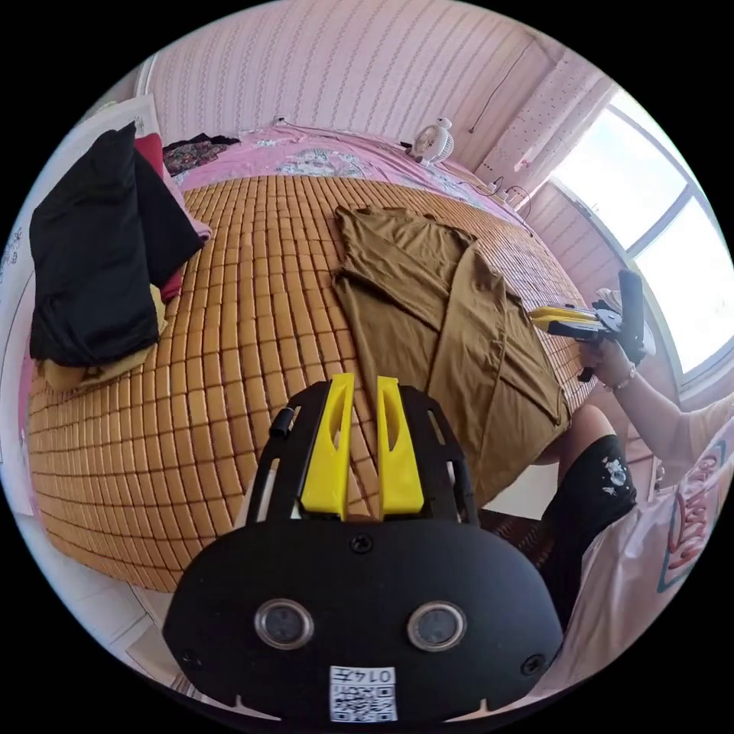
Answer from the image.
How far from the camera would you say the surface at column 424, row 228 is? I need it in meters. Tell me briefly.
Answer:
It's 0.427 meters away.
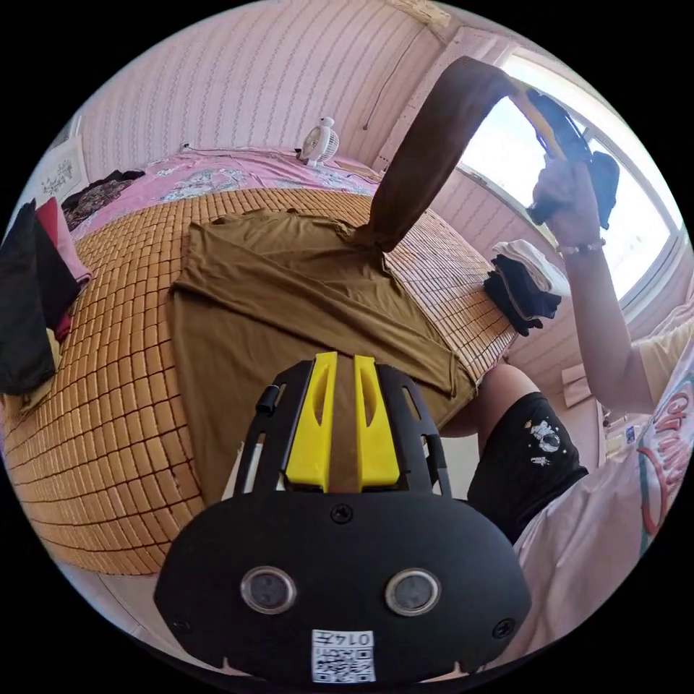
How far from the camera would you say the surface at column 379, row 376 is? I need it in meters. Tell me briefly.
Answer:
It's 0.104 meters away.
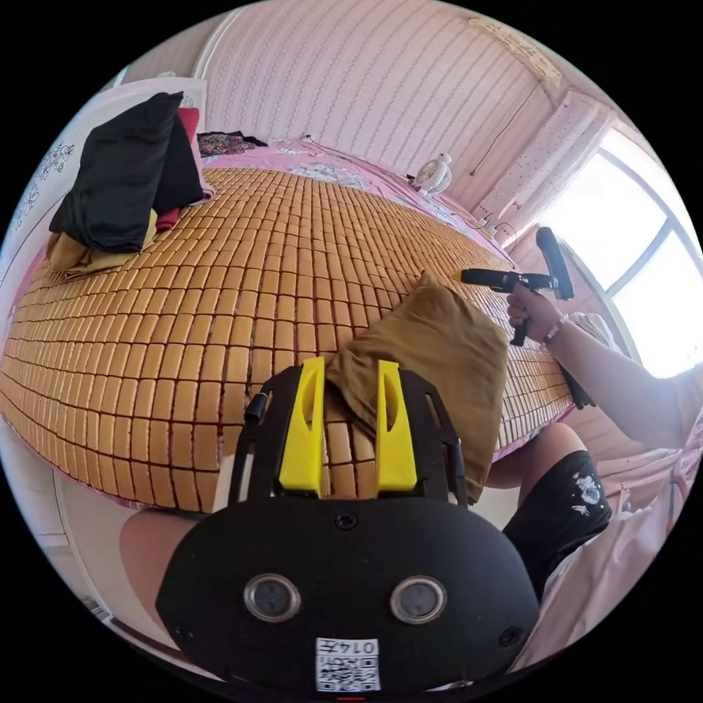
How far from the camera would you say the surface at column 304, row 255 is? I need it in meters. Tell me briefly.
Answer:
It's 0.281 meters away.
